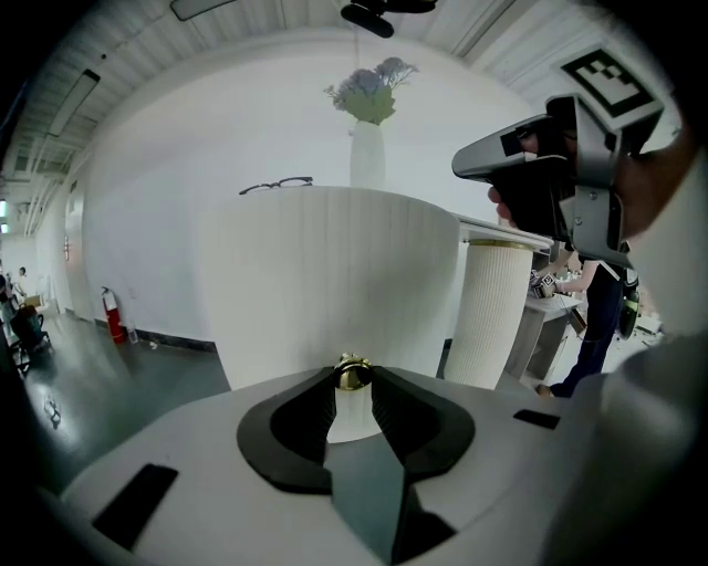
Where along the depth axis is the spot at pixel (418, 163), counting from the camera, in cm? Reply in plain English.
Along the camera's viewing axis, the spot at pixel (418, 163) is 78.6 centimeters out.

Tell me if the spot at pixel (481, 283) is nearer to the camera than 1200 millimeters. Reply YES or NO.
YES.

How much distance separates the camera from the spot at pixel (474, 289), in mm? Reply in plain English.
The range from the camera to the spot at pixel (474, 289) is 591 millimeters.

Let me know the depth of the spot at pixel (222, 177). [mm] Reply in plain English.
In camera coordinates, the spot at pixel (222, 177) has a depth of 670 millimeters.

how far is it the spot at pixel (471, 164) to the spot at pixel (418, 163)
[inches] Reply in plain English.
The spot at pixel (471, 164) and the spot at pixel (418, 163) are 36.0 inches apart.

